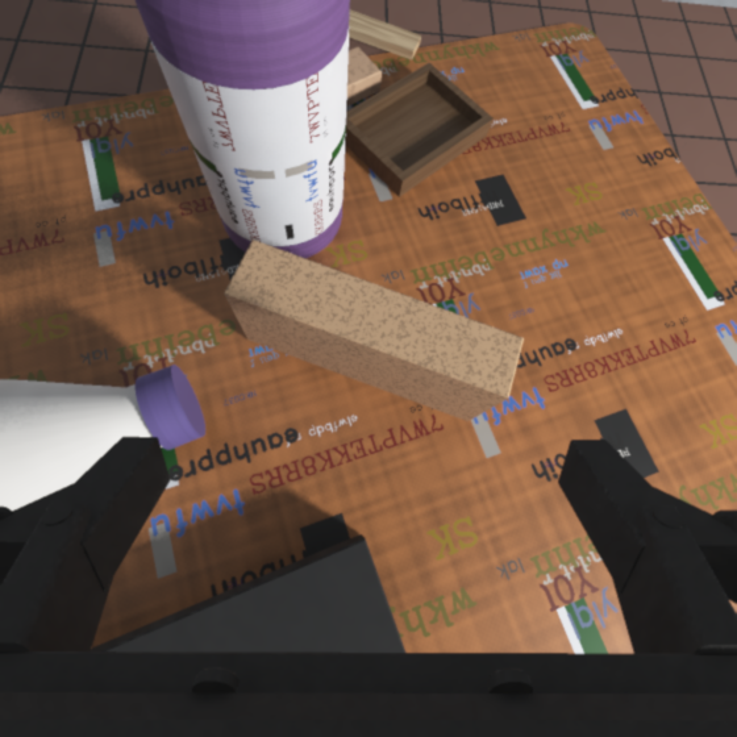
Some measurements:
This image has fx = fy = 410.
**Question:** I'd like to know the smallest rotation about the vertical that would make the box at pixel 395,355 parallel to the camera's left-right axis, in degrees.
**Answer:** 20°

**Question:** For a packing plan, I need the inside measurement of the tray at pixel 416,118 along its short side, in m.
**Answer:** 0.046 m

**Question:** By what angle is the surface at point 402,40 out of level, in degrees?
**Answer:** 2°

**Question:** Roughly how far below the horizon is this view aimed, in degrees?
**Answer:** 72°

